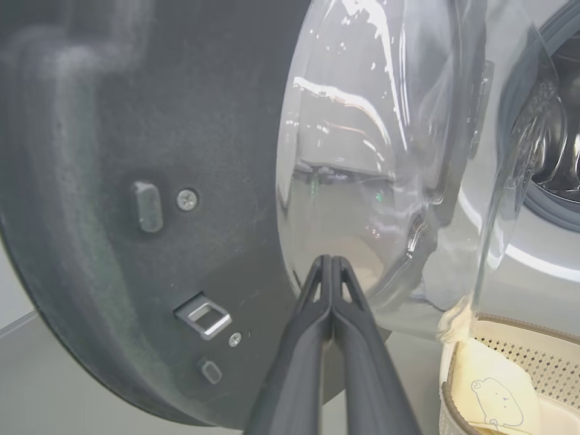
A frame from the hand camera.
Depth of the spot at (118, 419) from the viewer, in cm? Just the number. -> 52.0
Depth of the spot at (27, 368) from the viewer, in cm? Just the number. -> 63.1
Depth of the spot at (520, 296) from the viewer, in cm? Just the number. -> 45.1
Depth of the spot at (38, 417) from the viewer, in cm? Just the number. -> 53.9
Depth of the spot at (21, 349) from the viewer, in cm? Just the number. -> 67.6
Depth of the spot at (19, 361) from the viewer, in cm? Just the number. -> 64.8
